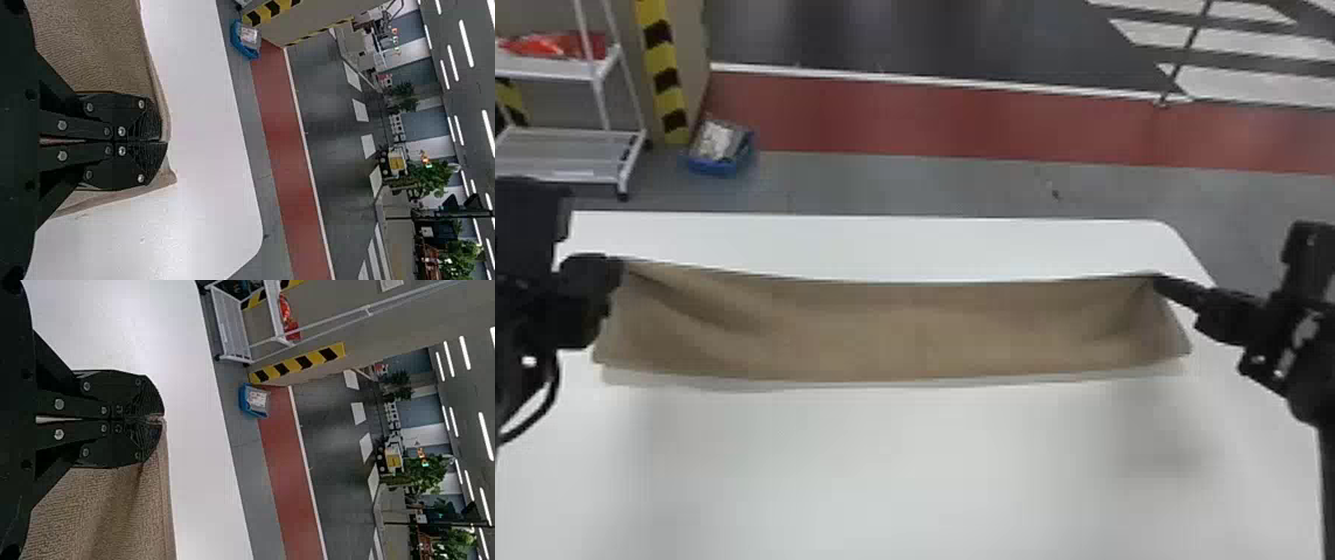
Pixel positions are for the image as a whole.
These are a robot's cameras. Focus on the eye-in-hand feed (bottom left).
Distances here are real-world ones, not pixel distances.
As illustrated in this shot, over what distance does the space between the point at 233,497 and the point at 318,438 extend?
3.240 metres

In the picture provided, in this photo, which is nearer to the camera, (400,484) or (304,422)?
(304,422)

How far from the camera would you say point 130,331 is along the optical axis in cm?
35.2

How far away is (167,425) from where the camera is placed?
0.372 meters

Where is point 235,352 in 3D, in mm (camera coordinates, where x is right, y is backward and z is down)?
(-95, -1941, -507)

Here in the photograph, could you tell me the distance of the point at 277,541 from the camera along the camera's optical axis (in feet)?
6.739

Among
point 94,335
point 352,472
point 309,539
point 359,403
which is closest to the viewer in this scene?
point 94,335

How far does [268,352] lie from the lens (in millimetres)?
2026

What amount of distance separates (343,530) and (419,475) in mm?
5278

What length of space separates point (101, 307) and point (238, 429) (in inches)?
63.45

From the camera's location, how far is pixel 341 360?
6.612ft

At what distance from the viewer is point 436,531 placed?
35.837 ft

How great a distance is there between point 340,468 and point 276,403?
228.6 centimetres

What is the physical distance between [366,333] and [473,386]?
6.973 metres

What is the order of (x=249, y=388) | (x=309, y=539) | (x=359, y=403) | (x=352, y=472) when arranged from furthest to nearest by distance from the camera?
(x=359, y=403)
(x=352, y=472)
(x=309, y=539)
(x=249, y=388)

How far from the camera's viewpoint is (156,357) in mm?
379

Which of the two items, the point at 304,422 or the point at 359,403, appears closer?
the point at 304,422

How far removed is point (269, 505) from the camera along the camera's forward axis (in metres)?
2.063

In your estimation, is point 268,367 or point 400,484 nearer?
point 268,367

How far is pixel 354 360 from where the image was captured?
82.67 inches

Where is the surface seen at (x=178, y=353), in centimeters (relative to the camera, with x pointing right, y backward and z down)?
(-11.4, -41.3, -10.6)

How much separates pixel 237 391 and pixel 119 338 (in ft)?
5.459

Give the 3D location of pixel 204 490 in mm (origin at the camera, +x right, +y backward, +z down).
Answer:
(-68, -403, 114)
